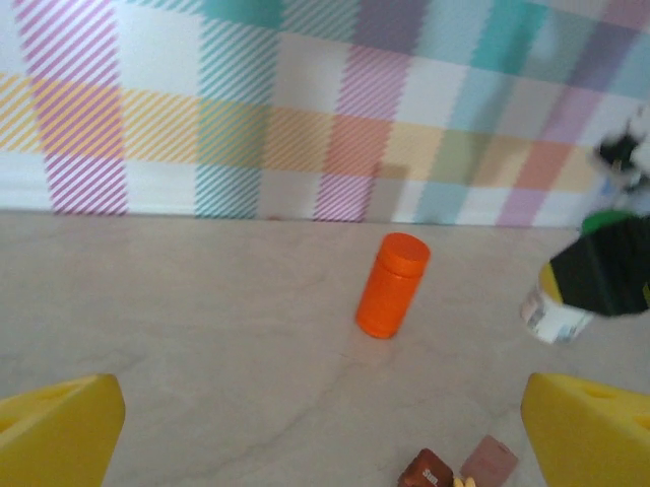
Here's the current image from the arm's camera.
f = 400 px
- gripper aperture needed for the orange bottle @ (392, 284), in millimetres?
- Around 48 mm across.
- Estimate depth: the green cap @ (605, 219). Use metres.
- The depth is 0.287 m.
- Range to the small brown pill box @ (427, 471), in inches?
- It's about 11.9 in away.
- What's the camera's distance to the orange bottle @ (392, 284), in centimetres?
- That's 39.8 cm.
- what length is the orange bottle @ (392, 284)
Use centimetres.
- 11.8 cm, roughly.
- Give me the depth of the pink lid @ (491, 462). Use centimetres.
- 30.3 cm.
